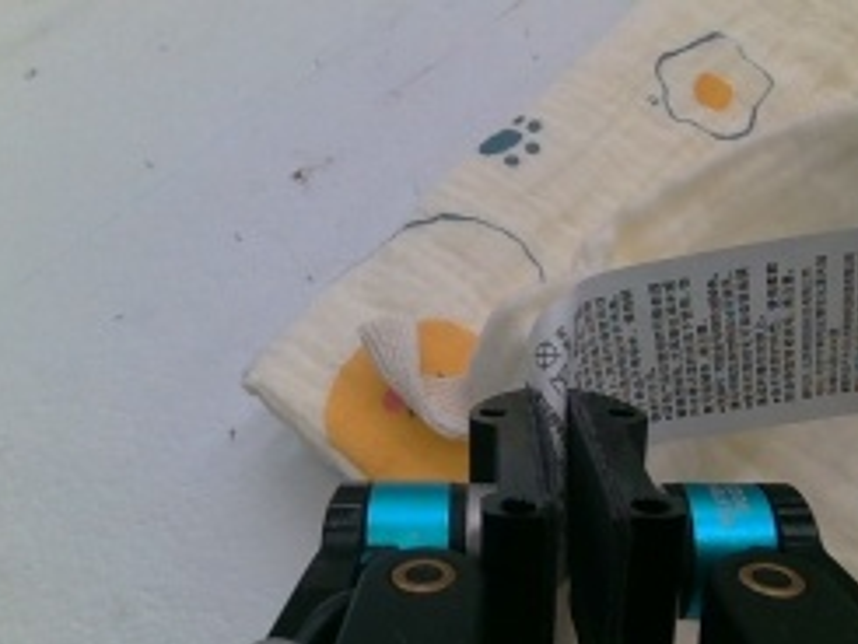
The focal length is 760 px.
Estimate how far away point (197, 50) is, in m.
0.278
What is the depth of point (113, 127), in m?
0.261
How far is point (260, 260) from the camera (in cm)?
20.7
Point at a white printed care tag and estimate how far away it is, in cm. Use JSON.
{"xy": [849, 323], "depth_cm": 12.3}
